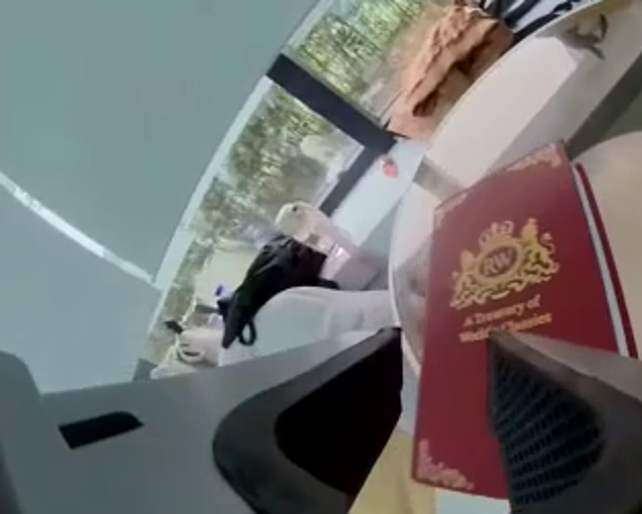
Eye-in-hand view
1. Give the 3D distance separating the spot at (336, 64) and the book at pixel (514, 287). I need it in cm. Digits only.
96.6
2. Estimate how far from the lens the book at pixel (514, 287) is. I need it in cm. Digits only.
19.3
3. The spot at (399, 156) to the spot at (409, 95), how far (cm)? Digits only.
16.9
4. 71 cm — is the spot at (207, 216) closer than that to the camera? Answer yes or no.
No.
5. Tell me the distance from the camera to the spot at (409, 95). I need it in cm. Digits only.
64.3
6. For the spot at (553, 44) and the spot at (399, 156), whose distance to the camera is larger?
spot at (399, 156)
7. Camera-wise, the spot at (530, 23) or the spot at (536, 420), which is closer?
spot at (536, 420)
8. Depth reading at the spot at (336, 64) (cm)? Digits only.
90.5
